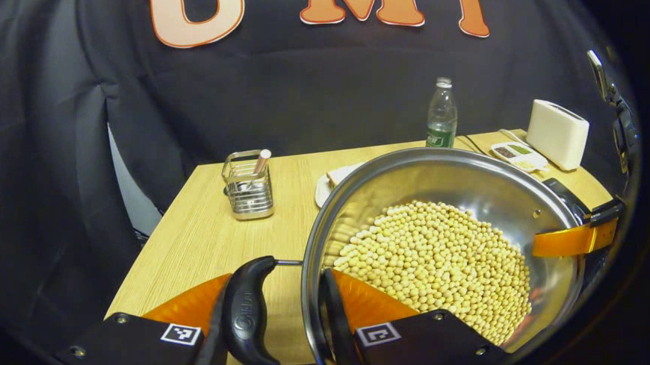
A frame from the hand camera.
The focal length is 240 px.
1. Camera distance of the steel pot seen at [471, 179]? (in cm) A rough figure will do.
22 cm.
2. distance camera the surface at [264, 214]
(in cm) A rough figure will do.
26 cm.
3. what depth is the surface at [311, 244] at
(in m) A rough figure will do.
0.14 m.
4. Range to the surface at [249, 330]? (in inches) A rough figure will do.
3 in.
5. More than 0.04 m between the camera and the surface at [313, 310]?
Yes.
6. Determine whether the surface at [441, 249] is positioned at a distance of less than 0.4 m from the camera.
Yes.
